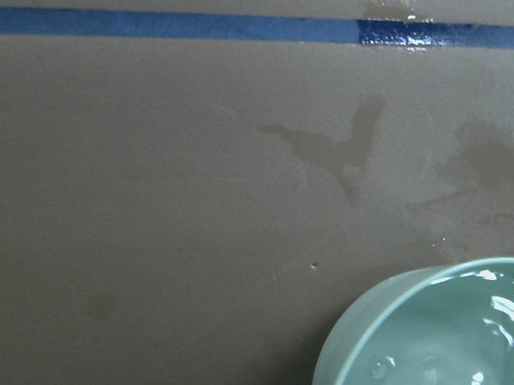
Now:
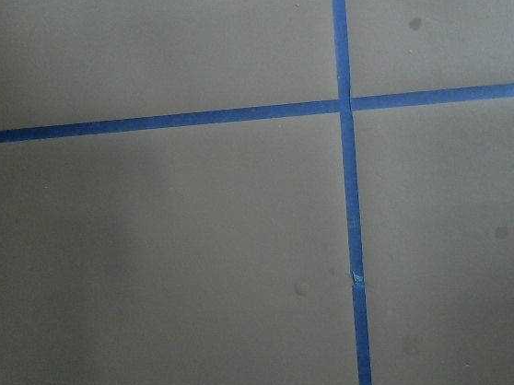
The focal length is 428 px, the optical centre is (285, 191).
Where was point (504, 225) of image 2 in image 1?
[107, 290]
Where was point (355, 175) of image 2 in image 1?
out of view
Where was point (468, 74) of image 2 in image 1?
out of view
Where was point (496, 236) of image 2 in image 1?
[92, 313]
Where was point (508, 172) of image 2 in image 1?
[117, 186]
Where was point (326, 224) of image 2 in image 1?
out of view
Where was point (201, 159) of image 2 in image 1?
out of view
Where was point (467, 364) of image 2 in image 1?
out of view
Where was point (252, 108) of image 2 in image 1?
out of view
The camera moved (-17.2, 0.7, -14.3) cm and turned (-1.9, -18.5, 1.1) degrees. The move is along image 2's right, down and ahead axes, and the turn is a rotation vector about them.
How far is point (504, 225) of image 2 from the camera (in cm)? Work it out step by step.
In image 1: (107, 290)
Lens distortion: small
With the camera's turn undone = (107, 290) rotated by (1.9, 18.5, -1.1) degrees = (257, 270)
Parallax in x = 257 - 504 = -247 px
Pixels from centre = 257 - 285 = -28 px
Depth = (focal length × move right - pixels from centre × move ahead) / parallax = (428 × (-17.2) - (-28) × (-14.3)) / (-247) = (-7361.6 - 400.4) / (-247) = -7762 / (-247) = 31.4 cm
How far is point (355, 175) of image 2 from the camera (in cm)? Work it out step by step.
In image 1: out of view, so can't triangulate
Estimated depth ≈ 32.4 cm
